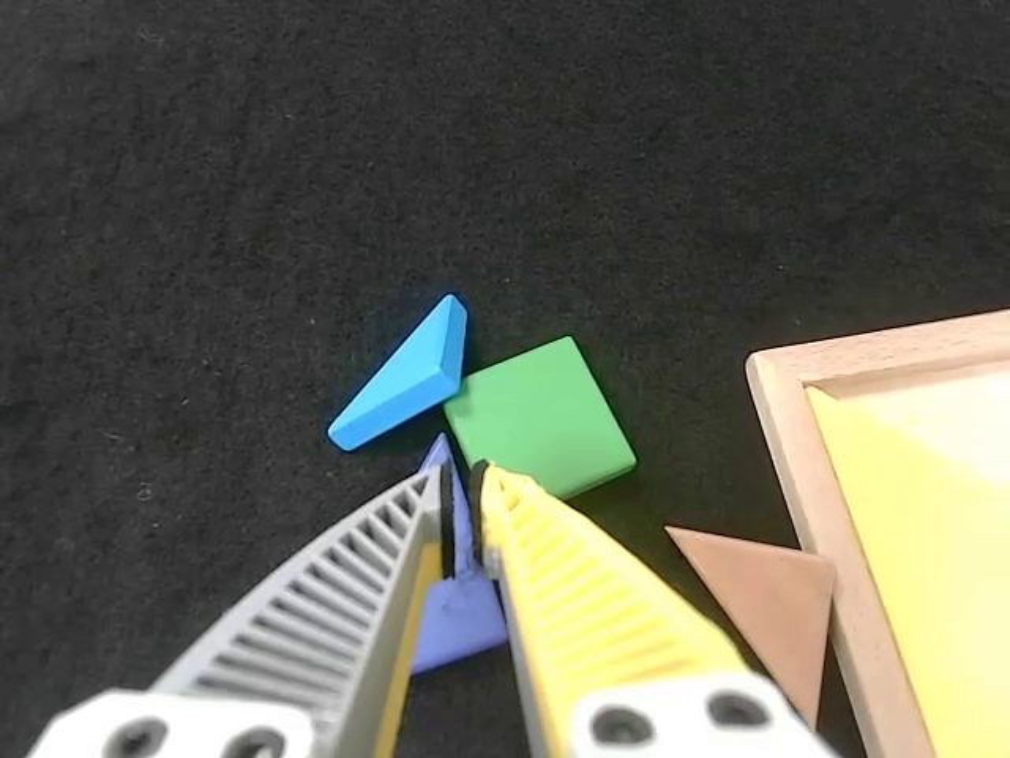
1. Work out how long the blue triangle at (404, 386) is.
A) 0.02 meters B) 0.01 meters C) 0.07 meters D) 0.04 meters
D) 0.04 meters
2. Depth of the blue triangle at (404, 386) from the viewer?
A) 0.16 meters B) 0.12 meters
A) 0.16 meters
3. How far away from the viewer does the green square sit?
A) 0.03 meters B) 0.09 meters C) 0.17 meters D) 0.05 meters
C) 0.17 meters
